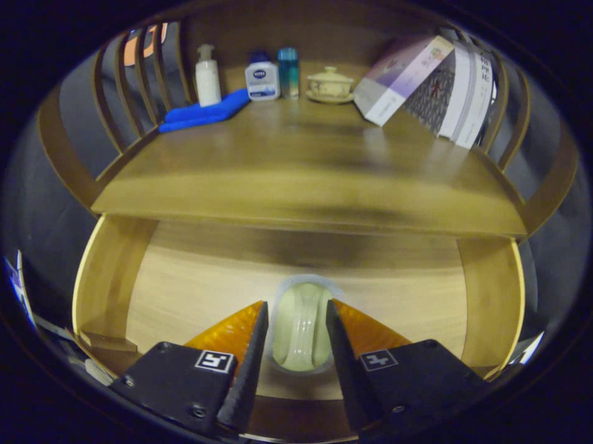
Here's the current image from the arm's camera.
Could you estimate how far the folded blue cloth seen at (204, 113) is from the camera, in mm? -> 241 millimeters
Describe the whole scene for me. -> A gripper with two dark fingers and orange parts reaches toward a pale, rounded container with a raised handle, inside an open wooden drawer. On the wooden surface above are several bottles, a cloth, a small lidded dish and some boxes. Curved wooden slats stand at both sides.
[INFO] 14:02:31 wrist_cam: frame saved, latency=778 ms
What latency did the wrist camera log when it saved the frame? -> The logged latency was 778 ms.
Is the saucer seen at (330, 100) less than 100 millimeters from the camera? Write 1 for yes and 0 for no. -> 0
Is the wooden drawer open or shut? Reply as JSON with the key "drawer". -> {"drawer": "open"}
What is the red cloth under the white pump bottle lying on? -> The cloth by the pump bottle is blue, not red, and it lies on the wooden surface.
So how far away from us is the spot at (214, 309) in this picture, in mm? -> 188 millimeters
